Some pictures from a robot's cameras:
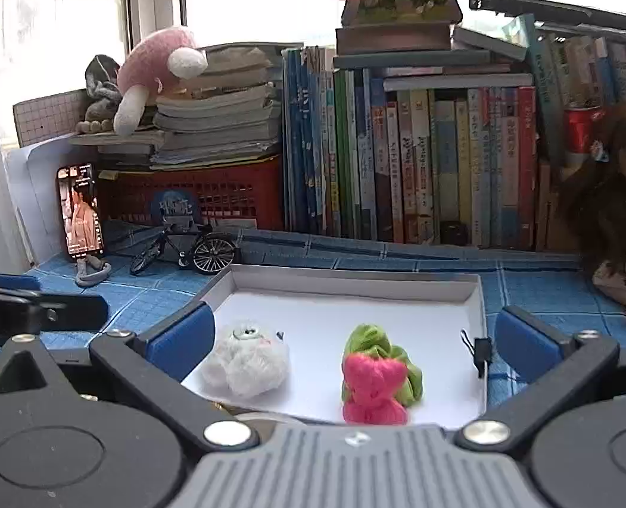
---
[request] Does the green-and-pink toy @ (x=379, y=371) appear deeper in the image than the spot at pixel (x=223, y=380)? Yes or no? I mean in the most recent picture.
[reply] No.
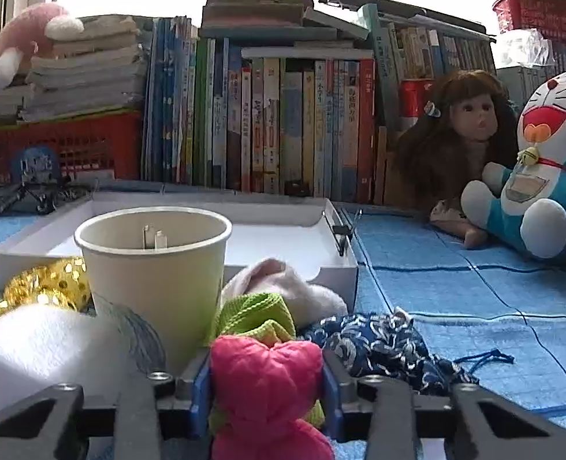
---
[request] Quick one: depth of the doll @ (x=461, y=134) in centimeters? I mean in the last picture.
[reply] 54.1
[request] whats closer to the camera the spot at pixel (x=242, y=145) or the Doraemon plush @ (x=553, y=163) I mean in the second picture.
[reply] Doraemon plush @ (x=553, y=163)
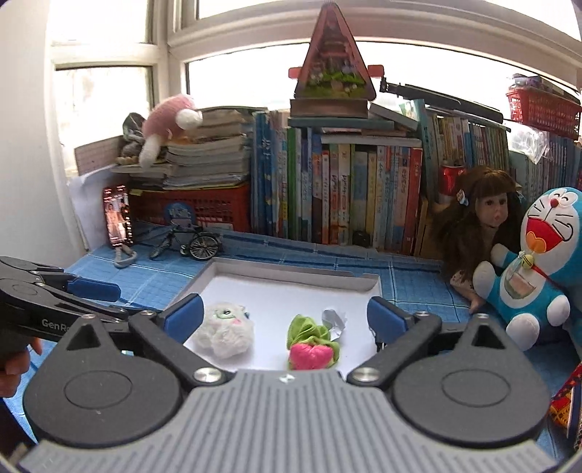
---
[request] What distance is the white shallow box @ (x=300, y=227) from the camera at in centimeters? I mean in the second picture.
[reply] 50.9
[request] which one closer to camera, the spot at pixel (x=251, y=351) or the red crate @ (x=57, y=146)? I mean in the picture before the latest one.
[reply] spot at pixel (x=251, y=351)
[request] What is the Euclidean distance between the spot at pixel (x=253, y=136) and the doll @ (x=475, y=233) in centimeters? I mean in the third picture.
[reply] 47.0
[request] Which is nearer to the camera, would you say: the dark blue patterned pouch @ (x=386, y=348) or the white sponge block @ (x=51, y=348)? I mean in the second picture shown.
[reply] white sponge block
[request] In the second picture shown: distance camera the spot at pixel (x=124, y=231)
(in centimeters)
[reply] 22.1
